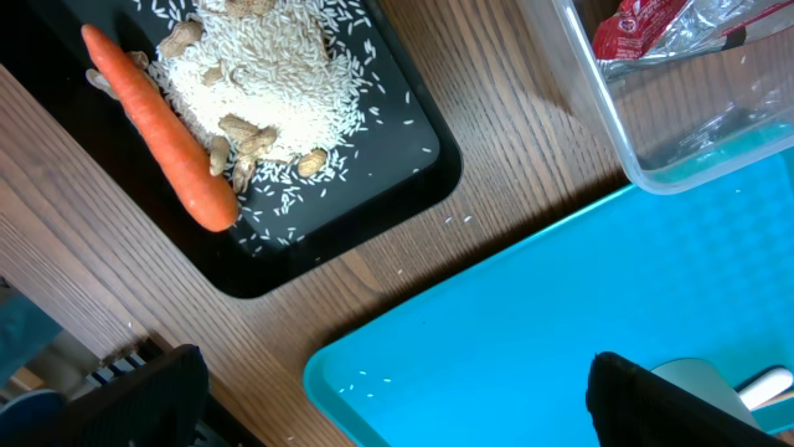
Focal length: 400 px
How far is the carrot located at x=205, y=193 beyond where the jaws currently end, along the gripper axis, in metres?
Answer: 0.168
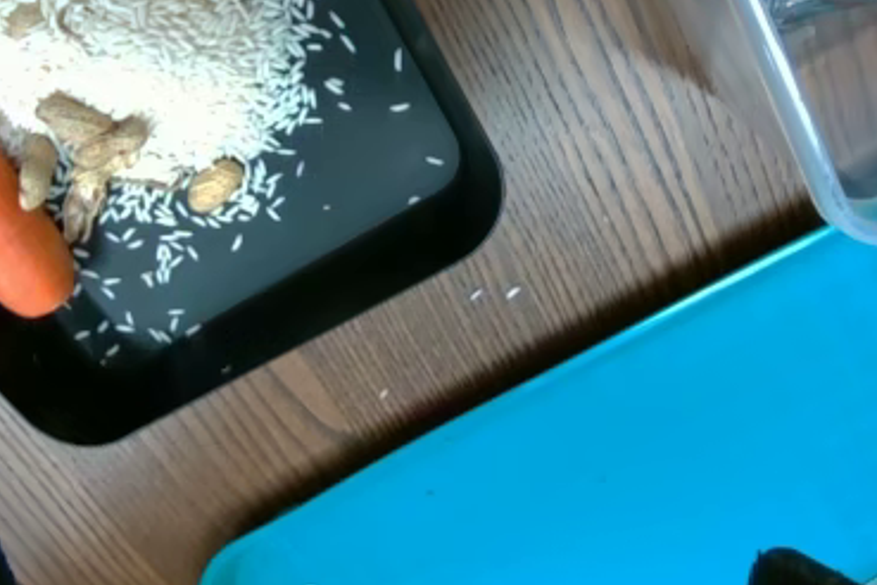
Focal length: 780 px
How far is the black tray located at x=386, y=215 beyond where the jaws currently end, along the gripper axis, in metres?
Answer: 0.193
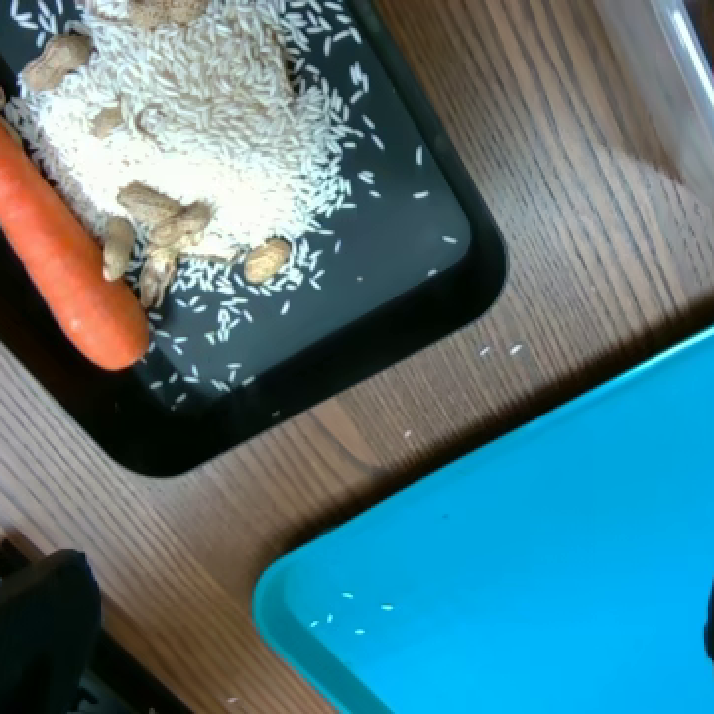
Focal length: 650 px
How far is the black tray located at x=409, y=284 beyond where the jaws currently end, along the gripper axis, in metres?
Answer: 0.193
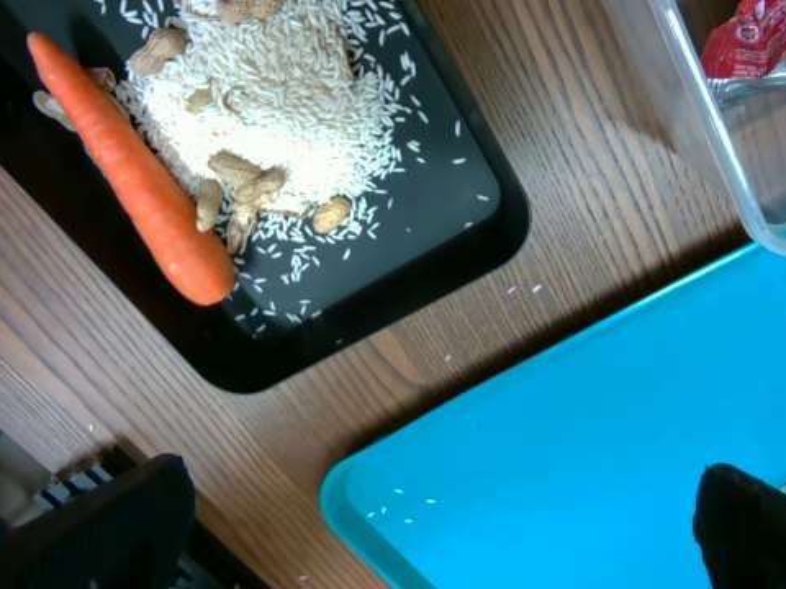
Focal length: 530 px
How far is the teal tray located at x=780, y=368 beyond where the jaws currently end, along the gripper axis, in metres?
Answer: 0.190
